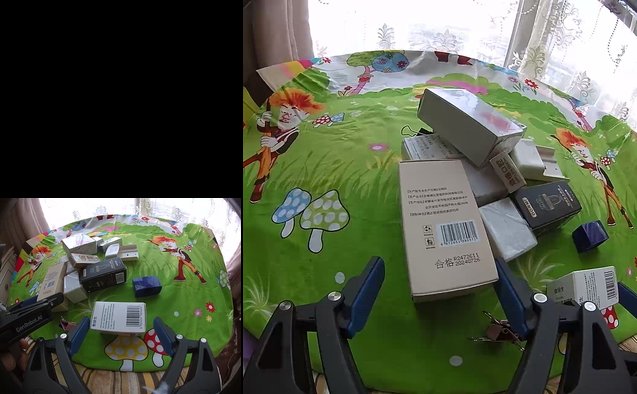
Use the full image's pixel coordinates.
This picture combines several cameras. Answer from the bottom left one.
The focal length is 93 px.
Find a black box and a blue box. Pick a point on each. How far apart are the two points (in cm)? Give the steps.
Black box: pixel (104, 274), depth ≈ 15.3 cm
Blue box: pixel (146, 286), depth ≈ 15.1 cm
Offset in the image plane ≈ 7.5 cm
Depth offset = 15.3 - 15.1 = 0.2 cm
Straight-line distance = √(offset in the image plane² + depth offset²) = √(7.5² + 0.2²) = 7.5 cm
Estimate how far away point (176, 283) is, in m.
0.179
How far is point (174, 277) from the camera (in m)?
0.188
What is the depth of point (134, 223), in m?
0.385
